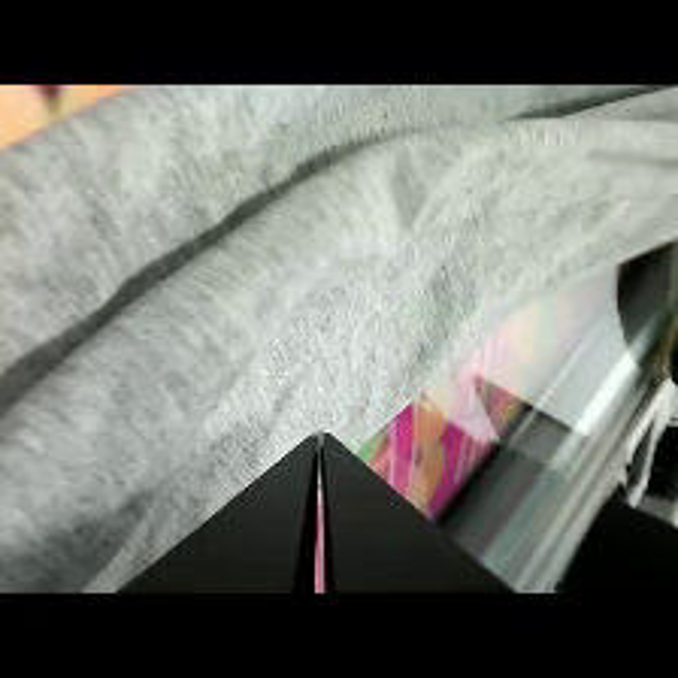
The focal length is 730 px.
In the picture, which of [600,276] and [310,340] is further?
[600,276]

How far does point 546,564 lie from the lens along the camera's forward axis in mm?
526

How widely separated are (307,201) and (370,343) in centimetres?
7.9

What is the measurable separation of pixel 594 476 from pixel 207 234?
0.483 m

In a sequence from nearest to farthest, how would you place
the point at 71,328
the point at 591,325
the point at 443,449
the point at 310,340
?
the point at 71,328 < the point at 310,340 < the point at 443,449 < the point at 591,325

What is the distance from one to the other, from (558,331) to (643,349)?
19.8 cm

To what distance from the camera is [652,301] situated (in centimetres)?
59.0

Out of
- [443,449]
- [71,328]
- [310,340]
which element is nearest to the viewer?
[71,328]

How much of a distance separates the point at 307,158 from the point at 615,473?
48.2 centimetres

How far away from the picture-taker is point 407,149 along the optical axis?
8.56 inches

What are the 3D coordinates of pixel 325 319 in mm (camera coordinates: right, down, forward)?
(3, -10, 230)

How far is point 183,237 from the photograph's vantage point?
17.6 centimetres

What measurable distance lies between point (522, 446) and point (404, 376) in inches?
8.62

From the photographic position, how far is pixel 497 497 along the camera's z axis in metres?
0.456

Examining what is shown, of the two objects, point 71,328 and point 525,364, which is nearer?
point 71,328

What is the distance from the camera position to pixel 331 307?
23.0 centimetres

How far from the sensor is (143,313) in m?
0.165

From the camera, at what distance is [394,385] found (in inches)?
11.20

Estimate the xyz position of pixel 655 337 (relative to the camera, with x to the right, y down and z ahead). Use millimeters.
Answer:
(295, -11, 633)

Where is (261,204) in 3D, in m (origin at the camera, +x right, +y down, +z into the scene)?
(-0.015, -0.039, 0.194)

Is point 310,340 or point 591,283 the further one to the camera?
point 591,283

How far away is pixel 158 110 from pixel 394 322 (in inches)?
5.28

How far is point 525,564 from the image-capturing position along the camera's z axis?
524 millimetres
